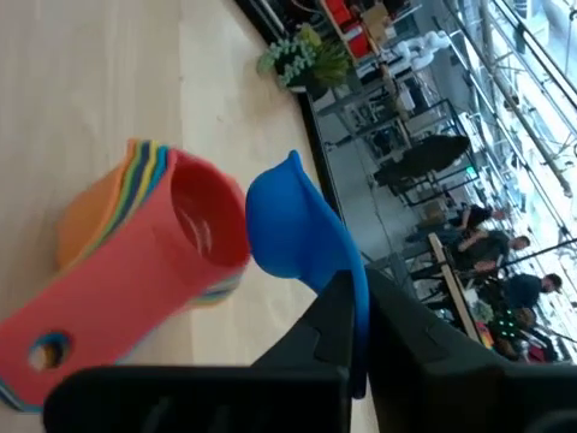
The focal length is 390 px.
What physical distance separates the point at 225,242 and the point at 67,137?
0.106 m

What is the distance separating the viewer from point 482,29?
4.307 metres

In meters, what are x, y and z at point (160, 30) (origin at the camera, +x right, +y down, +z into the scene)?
(-0.117, -0.171, 0.364)

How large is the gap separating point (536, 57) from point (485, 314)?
3.069m

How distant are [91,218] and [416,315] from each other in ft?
0.469

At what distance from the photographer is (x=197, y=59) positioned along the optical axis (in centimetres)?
40.9

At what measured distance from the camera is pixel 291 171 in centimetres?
12.2

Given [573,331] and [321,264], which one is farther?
[573,331]

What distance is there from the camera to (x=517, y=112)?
415.8cm

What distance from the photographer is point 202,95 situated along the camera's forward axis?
38.7cm

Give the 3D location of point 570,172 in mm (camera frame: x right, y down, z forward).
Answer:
(2939, -458, 3836)

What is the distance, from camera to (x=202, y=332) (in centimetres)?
25.2

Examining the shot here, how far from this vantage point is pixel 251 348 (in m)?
0.290

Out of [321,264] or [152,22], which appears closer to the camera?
[321,264]

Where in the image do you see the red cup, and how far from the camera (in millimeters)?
(158,257), 149 millimeters

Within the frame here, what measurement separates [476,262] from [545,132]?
6.919 ft

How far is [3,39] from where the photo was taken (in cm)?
21.2
